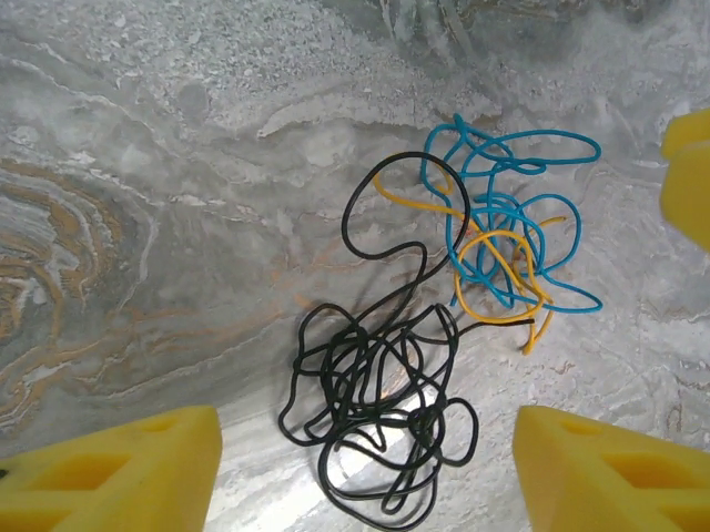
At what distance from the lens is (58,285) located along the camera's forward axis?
0.126 metres

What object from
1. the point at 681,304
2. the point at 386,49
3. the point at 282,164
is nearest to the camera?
the point at 282,164

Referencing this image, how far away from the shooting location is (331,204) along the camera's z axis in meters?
0.165

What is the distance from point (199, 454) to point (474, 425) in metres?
0.127

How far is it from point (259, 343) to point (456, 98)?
138 millimetres

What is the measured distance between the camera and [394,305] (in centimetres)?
17.1

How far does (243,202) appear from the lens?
0.496 ft

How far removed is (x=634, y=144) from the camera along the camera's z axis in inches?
9.83

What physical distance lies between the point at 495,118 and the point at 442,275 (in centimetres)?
8.4

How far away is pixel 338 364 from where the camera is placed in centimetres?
15.8

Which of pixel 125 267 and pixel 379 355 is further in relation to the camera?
pixel 379 355

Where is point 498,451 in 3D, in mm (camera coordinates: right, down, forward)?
(59, 78, 183)

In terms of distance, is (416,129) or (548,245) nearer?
(416,129)

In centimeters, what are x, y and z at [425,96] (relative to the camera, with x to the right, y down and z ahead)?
(2.8, -7.4, 19.0)

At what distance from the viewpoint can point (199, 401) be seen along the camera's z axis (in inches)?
5.42

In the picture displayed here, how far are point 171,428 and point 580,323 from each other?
197mm

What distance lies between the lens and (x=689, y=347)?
0.248 m

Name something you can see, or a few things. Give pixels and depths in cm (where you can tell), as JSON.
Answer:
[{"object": "thin blue cable", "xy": [505, 211]}, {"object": "grey marbled tabletop", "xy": [166, 166], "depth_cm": 14.2}]
